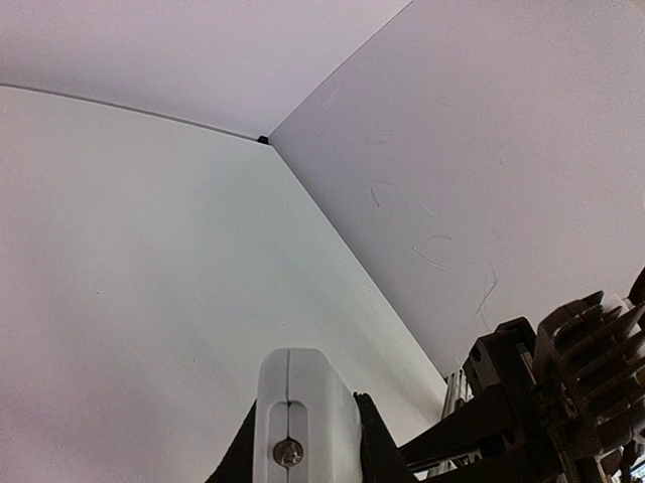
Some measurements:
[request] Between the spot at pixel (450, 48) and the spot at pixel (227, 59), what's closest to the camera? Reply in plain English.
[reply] The spot at pixel (227, 59).
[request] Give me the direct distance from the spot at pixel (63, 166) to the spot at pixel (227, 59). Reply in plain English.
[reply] Roughly 371 mm in a straight line.
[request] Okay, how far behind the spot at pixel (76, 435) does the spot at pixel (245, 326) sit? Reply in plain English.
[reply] 202 mm more distance.
